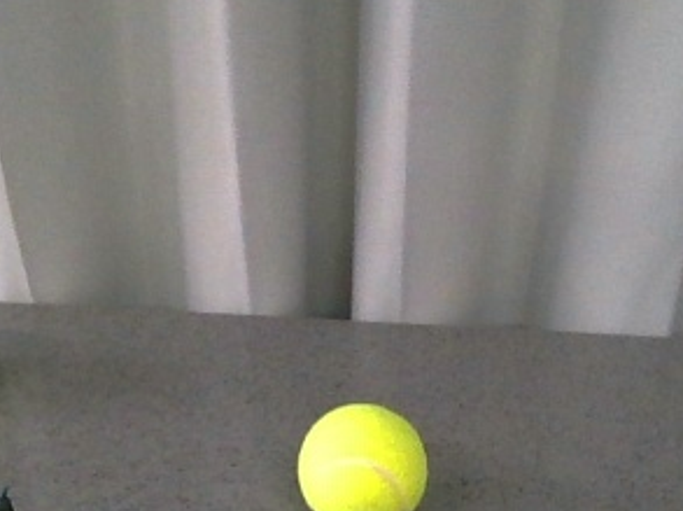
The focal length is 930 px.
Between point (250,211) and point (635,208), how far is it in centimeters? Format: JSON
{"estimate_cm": 26.7}
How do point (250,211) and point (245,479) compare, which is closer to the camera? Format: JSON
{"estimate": "point (245,479)"}
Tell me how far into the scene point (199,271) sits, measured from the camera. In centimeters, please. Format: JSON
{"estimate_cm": 70.8}
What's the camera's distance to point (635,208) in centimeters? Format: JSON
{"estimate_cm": 64.7}
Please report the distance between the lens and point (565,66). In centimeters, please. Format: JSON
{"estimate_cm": 62.5}
